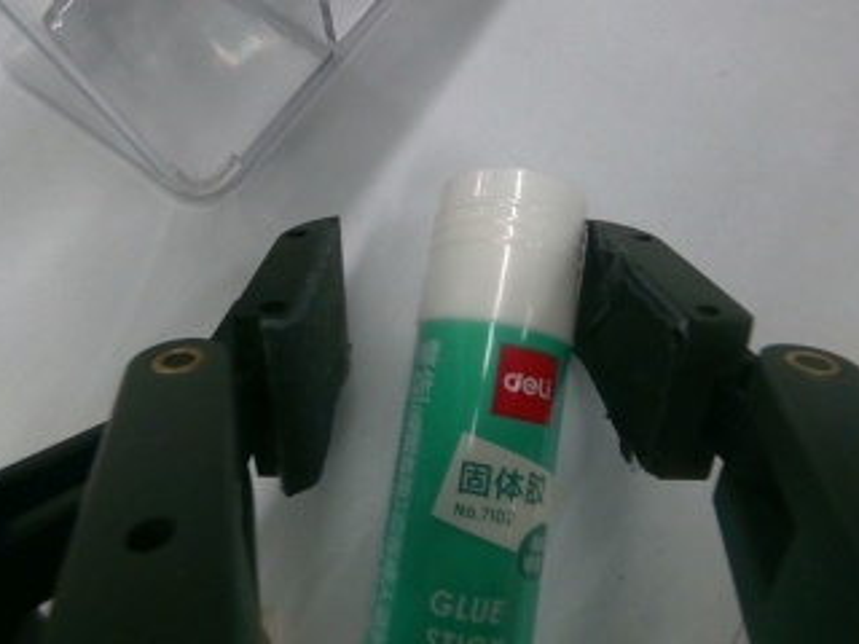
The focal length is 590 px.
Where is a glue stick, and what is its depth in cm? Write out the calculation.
Location: (473, 481)
Edges: (408, 400), (557, 422)
Span in pixels = √((557 - 408)² + (422 - 400)²) = 151 px
Actual span ≈ 2.2 cm
Depth = focal length · actual span / span in pixels = 590 · 2.2 / 151 = 8.6 cm
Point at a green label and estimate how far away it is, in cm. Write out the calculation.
Location: (465, 529)
Edges: (397, 478), (548, 499)
Span in pixels = √((548 - 397)² + (499 - 478)²) = 152 px
Actual span ≈ 2.2 cm
Depth = focal length · actual span / span in pixels = 590 · 2.2 / 152 = 8.5 cm
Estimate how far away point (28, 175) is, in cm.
11.8
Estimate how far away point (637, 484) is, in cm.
10.6
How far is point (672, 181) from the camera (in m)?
0.119
